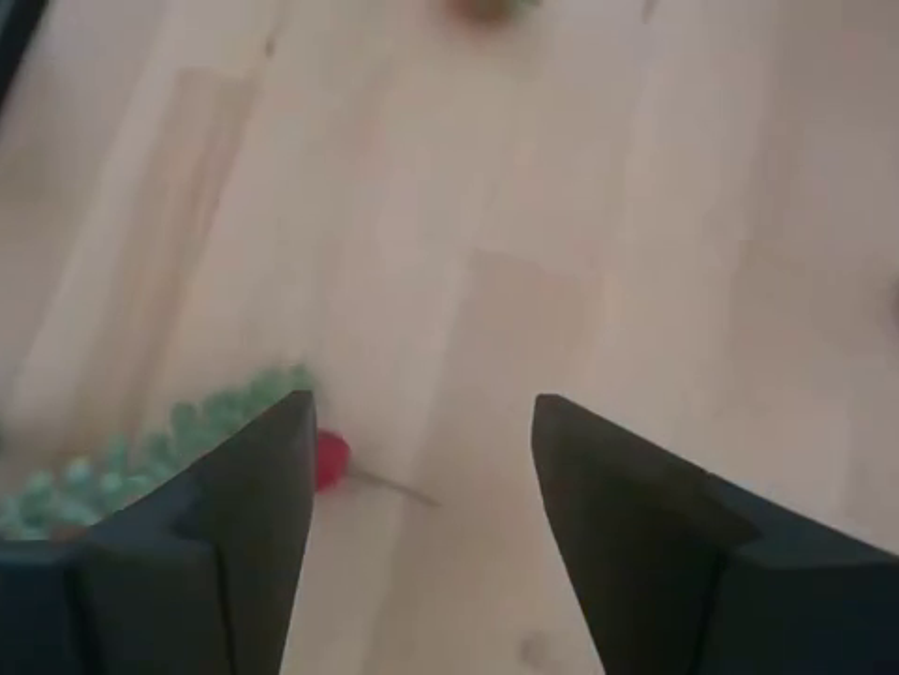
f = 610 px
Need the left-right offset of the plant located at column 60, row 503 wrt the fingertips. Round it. left 10 cm
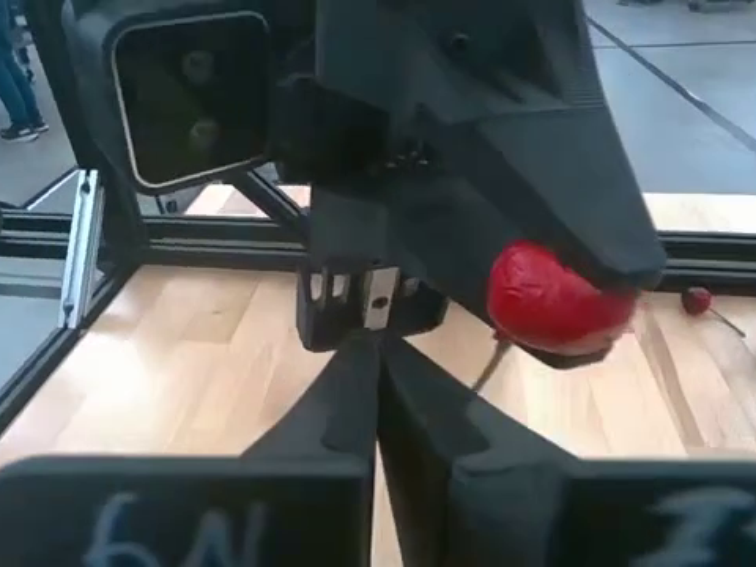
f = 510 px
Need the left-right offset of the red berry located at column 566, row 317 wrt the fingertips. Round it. right 3 cm
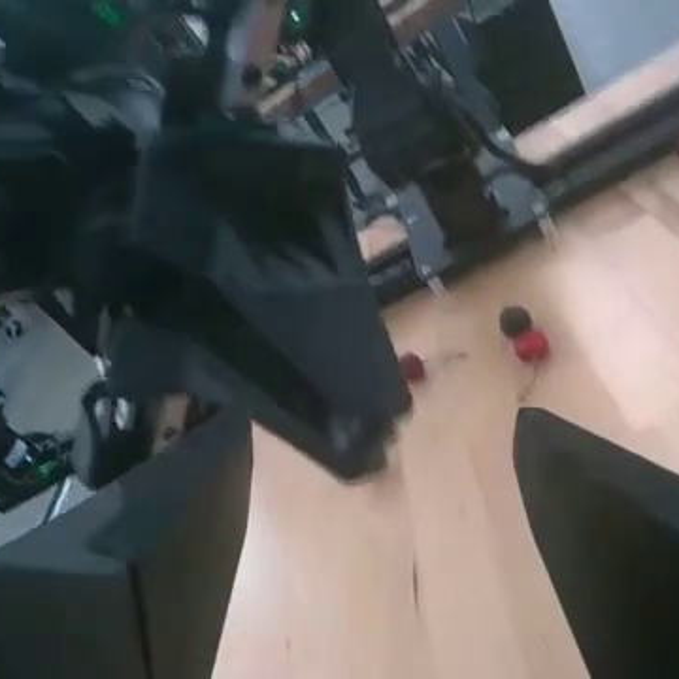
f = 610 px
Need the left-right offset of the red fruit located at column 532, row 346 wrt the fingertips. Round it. right 12 cm
